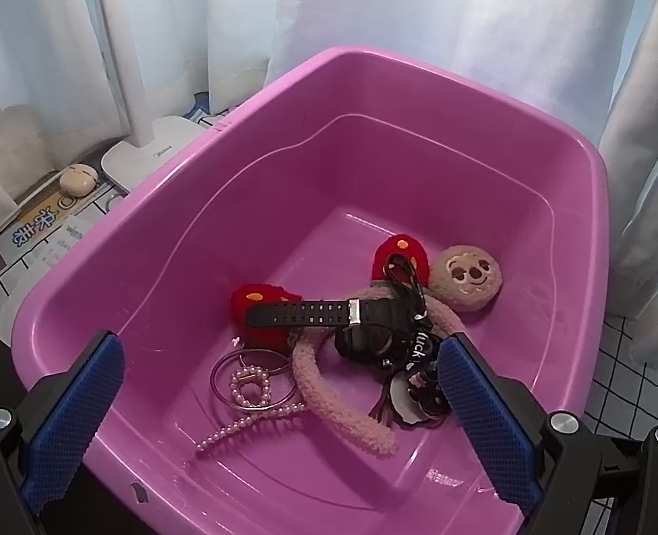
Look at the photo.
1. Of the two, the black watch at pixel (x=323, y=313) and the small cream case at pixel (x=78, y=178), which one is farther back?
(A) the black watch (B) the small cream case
B
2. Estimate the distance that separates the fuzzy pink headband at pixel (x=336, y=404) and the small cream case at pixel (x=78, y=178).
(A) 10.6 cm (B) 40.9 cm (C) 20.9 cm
B
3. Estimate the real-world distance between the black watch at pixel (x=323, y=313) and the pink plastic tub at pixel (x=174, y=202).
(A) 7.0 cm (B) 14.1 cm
B
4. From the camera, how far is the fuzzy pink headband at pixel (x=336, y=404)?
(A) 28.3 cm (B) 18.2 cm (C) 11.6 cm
A
